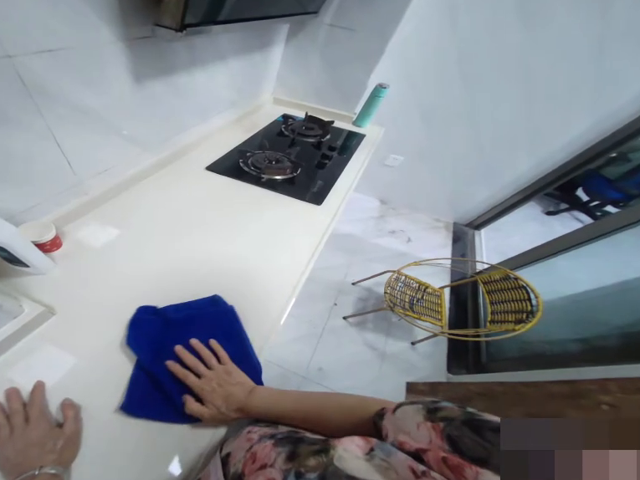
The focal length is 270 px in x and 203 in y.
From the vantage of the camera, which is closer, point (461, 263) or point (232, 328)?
point (232, 328)

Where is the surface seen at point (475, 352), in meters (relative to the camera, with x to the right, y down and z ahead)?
(0.772, 0.779, 1.684)

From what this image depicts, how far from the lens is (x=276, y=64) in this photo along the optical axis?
120.8 cm

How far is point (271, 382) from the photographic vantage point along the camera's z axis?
1139 mm

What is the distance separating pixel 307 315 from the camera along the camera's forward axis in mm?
1451

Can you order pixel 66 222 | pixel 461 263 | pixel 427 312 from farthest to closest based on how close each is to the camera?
1. pixel 461 263
2. pixel 427 312
3. pixel 66 222

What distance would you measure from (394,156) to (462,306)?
1342 mm

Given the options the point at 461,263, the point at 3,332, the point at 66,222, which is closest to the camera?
the point at 3,332

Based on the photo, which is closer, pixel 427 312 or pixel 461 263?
pixel 427 312

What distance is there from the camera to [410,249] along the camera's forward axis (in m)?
2.147

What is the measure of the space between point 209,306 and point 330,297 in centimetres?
113.1

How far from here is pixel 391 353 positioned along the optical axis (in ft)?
4.750

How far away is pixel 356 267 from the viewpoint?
1.846 metres

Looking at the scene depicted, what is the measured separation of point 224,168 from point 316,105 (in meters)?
0.764

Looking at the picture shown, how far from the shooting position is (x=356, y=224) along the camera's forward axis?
215.0cm

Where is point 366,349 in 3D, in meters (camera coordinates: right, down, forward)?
(0.205, 0.692, 1.405)

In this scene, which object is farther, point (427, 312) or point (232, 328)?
point (427, 312)

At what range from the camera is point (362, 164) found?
3.795 ft

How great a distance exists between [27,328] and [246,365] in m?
0.391

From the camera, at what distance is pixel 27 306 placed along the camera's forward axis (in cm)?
34.9

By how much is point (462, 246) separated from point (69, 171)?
244.9 cm

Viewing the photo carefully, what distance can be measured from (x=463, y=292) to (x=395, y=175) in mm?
1128

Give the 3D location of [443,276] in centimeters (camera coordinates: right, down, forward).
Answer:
(76.1, 31.6, 206.7)
